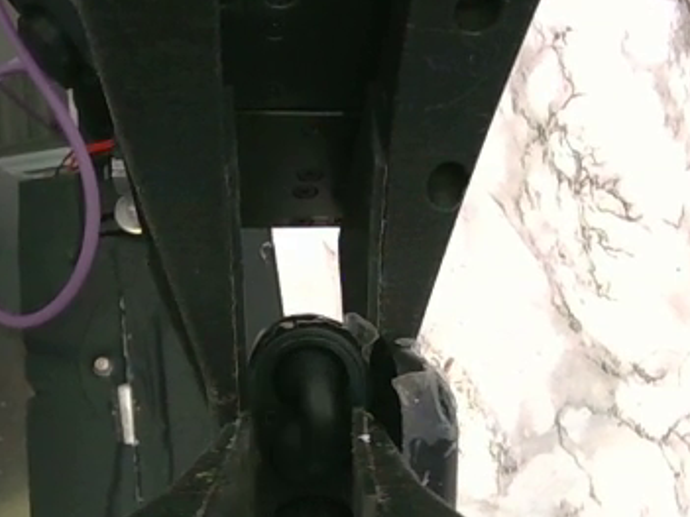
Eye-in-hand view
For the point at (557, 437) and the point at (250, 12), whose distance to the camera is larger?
the point at (557, 437)
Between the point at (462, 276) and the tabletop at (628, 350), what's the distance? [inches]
~4.2 in
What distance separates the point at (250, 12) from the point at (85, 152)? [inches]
~13.9 in
